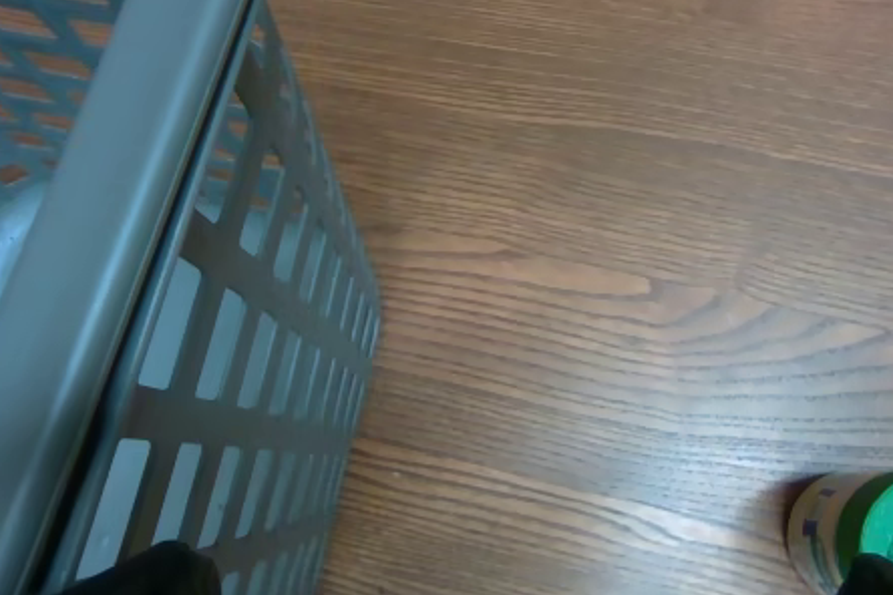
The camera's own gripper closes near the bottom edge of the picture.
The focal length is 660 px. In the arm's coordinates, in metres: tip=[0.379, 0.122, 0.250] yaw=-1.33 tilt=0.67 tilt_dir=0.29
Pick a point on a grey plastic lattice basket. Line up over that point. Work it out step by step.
Grey plastic lattice basket: at (125, 310)
Spot straight below the gripper: (532, 518)
Error right in the image ≈ -0.051 m
Error up in the image ≈ 0.035 m
Image right, in the arm's axes = (cos(yaw), sin(yaw)) = (cos(-1.33), sin(-1.33)) = (0.238, -0.971)
Image up, in the arm's axes = (-sin(yaw), cos(yaw)) = (0.971, 0.238)
Move = error right × image right + error up × image up = -0.051 × (0.238, -0.971) + 0.035 × (0.971, 0.238) = (0.022, 0.058) m
New position = tip + move = (0.379, 0.122) + (0.022, 0.058) = (0.401, 0.180) m
Distance to move = √(0.022² + 0.058²) = 0.062 m
Lined up to begin with (within 0.02 m)? 0.062 ≥ 0.02, so no
